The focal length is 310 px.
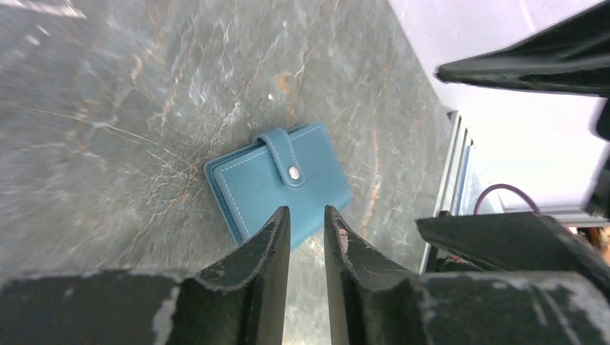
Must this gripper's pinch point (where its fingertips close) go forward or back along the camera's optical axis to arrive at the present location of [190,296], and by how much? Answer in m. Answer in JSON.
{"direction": "back", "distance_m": 0.117}

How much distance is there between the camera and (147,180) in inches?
6.66

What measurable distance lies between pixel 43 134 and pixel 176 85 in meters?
0.072

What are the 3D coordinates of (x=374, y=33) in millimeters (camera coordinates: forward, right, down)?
(374, 78, -169)

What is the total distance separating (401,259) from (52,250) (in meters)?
0.304

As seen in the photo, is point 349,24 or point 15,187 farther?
point 349,24

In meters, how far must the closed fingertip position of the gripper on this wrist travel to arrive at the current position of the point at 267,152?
0.073

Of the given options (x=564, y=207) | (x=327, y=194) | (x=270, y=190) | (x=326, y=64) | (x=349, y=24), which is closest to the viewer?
(x=270, y=190)

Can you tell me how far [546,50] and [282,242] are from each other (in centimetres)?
13.1

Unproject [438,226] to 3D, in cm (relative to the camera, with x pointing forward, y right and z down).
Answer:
(17.0, 7.1, 2.9)

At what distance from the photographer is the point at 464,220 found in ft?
0.569

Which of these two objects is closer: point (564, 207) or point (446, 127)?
point (446, 127)

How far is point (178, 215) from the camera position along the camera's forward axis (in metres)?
0.178

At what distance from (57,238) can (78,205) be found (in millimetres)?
16

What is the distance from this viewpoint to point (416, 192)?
1.278ft

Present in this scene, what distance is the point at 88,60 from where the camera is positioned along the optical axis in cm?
15.7

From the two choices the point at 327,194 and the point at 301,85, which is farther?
the point at 301,85

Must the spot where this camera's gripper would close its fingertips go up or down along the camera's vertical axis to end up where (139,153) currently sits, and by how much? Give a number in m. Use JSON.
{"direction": "up", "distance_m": 0.030}

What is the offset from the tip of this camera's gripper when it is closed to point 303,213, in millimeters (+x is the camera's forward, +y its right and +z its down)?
(74, -2, 10)

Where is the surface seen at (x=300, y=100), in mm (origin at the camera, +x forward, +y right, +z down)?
(264, -8, -62)

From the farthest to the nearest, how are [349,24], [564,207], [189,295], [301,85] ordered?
[564,207], [349,24], [301,85], [189,295]

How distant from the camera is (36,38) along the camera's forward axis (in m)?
0.144

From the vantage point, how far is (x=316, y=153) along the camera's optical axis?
0.792 feet

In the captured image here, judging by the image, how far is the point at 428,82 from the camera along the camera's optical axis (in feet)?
1.541

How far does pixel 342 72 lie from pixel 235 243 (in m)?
0.204

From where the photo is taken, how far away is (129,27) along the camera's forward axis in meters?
0.174

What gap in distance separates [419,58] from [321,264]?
35.3cm
